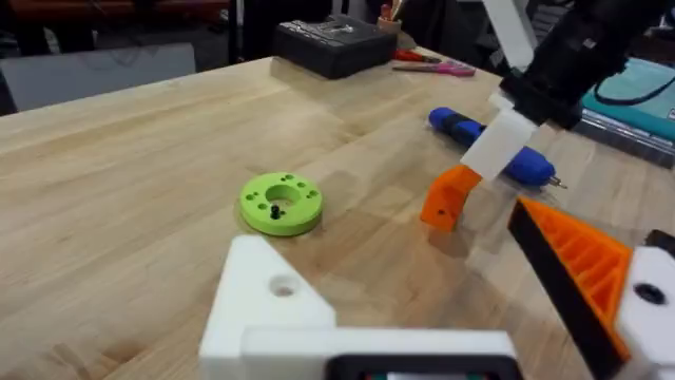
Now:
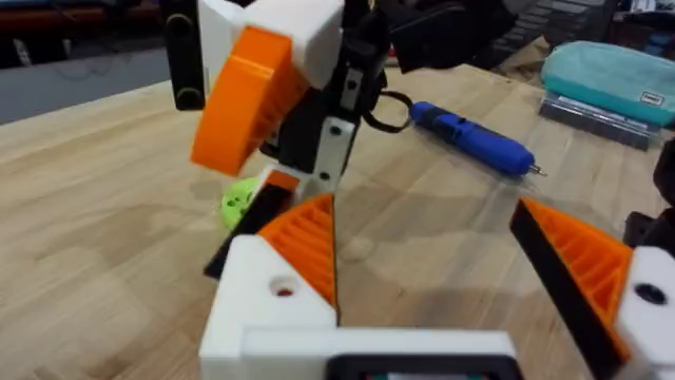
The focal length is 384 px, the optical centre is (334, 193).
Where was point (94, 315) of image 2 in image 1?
[112, 297]
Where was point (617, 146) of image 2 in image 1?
[640, 162]
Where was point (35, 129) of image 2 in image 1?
[63, 115]
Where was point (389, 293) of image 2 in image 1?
[402, 296]
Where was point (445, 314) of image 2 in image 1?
[457, 319]
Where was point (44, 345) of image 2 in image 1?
[64, 323]
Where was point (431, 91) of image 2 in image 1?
[452, 97]
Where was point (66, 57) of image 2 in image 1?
[94, 48]
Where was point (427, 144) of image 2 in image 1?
[446, 149]
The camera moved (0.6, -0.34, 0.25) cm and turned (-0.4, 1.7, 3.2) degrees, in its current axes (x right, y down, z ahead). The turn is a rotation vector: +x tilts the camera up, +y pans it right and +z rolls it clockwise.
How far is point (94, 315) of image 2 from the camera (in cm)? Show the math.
Same point in image 1: (112, 297)
Lens distortion: small
Corrected for the turn = (112, 297) rotated by (0.4, -1.7, -3.2) degrees = (103, 309)
Shift in x = 103 - 94 = 9 px, too small to triangulate
Depth ~ 30.3 cm
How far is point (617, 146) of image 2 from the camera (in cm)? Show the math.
Same point in image 1: (640, 162)
Lens distortion: small
Corrected for the turn = (640, 162) rotated by (0.4, -1.7, -3.2) degrees = (620, 144)
Shift in x = 620 - 617 = 3 px, too small to triangulate
Depth ~ 66.8 cm
